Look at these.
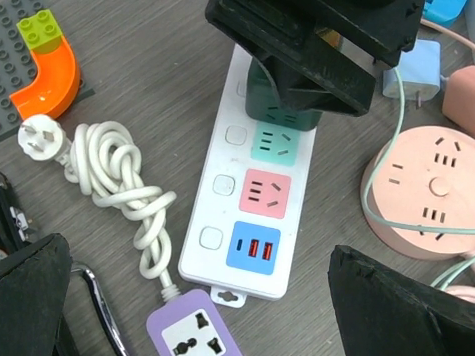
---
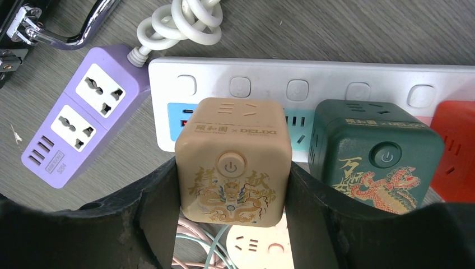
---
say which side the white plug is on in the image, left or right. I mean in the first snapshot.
Left
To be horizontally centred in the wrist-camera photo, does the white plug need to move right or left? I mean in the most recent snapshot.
Right
